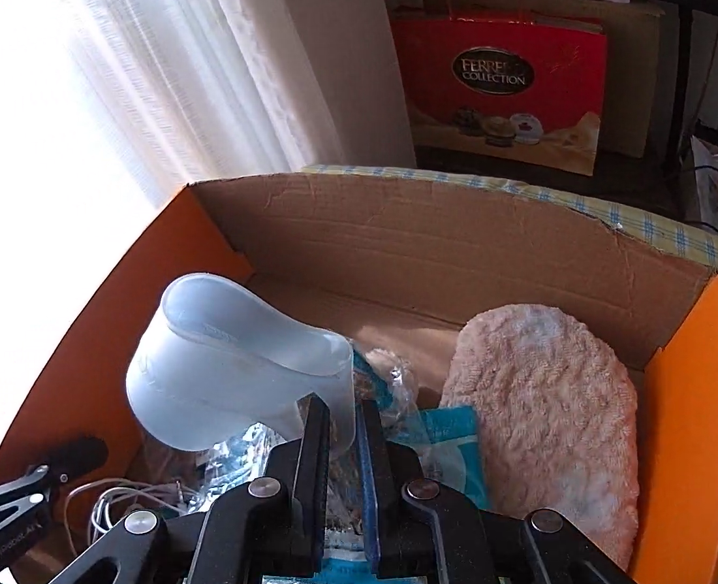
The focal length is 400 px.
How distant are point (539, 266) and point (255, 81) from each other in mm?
302

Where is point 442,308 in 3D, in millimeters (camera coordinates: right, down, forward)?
(49, 9, 233)

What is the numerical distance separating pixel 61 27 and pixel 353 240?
346 mm

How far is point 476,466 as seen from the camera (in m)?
0.143

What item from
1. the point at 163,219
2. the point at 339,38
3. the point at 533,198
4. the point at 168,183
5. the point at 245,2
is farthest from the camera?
the point at 168,183

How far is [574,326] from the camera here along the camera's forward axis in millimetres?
171

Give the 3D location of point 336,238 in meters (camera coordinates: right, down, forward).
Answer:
(-0.013, -0.032, 0.237)

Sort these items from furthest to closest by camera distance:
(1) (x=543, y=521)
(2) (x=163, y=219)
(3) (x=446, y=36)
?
(3) (x=446, y=36) > (2) (x=163, y=219) > (1) (x=543, y=521)

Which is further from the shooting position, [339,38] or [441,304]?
[339,38]

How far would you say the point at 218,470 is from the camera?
0.188 meters

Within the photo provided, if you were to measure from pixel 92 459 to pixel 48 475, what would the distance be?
0.116 feet

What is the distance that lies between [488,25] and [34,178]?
0.572 metres

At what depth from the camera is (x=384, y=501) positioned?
0.074 m

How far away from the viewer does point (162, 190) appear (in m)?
0.409

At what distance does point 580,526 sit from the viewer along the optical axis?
0.120 meters

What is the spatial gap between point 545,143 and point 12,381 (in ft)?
2.668

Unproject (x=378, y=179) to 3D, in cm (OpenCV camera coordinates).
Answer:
(1.0, -5.6, 19.4)

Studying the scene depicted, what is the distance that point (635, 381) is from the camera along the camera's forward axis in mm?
182

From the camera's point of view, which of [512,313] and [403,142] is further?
[403,142]

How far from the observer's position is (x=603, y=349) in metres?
0.159

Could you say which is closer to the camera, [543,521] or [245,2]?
[543,521]

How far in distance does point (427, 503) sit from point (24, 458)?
22.7 centimetres

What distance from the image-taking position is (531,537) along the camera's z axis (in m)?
0.061
